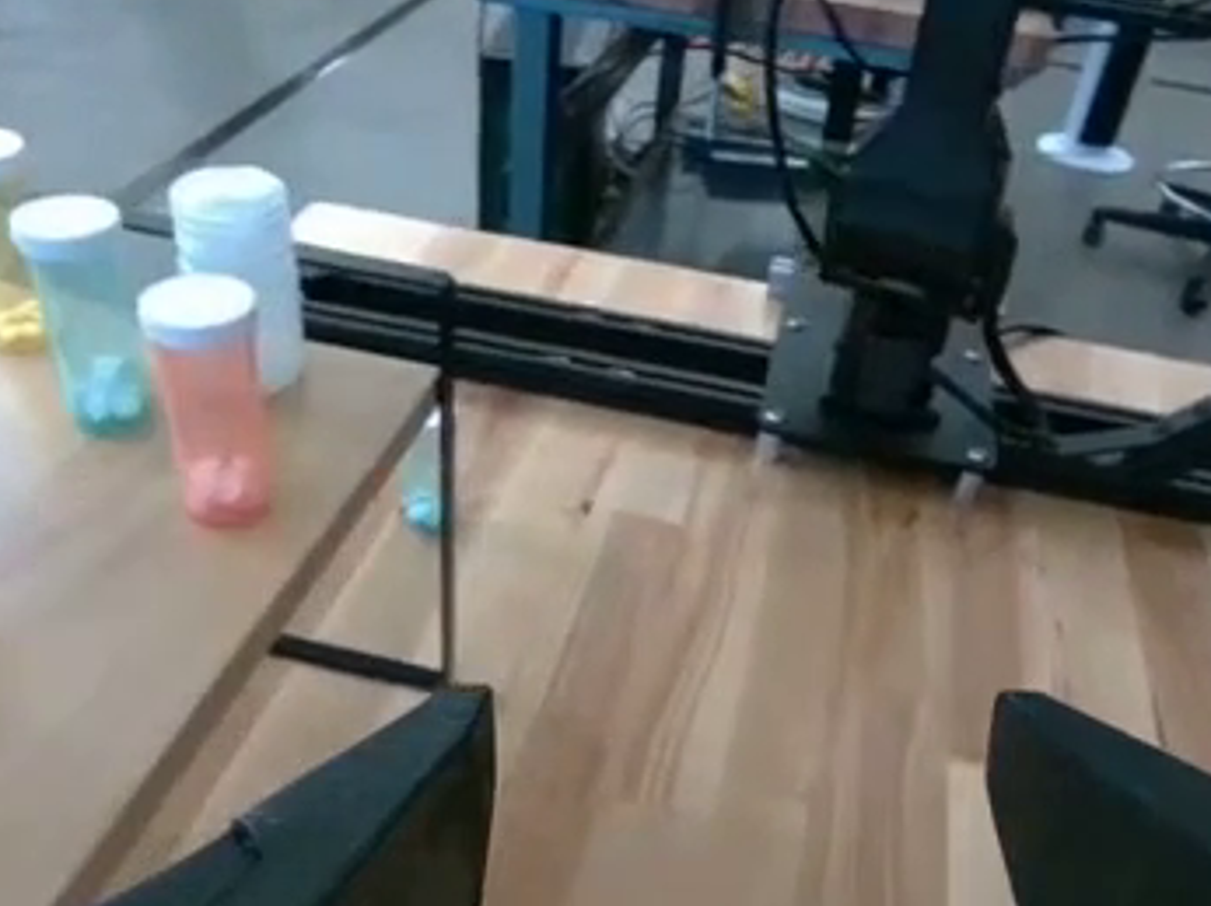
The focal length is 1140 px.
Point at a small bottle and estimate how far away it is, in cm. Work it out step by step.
Pixel: (201, 309)
Opposite edges: (192, 274), (224, 527)
Size in the image = √((224 - 192)² + (527 - 274)²) = 255 px
True size ≈ 6.5 cm
Depth = focal length · true size / size in the image = 1140 · 6.5 / 255 = 29.1 cm
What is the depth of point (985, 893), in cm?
40.7
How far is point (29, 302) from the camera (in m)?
0.354
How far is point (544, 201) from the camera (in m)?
1.755
